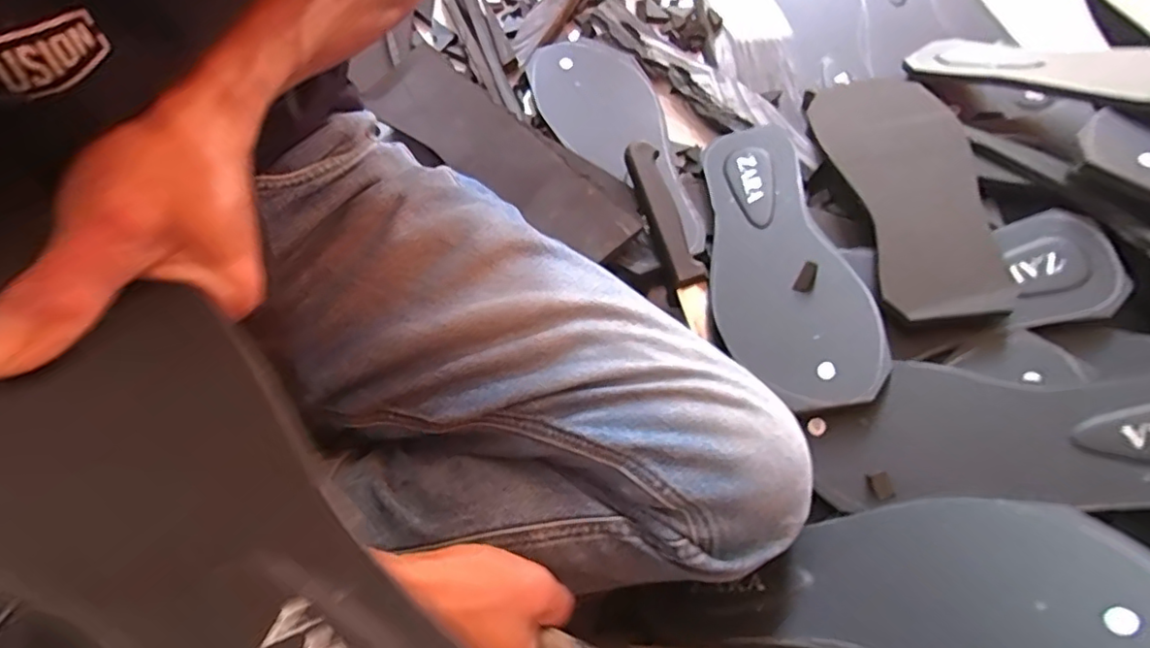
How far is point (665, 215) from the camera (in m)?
0.460
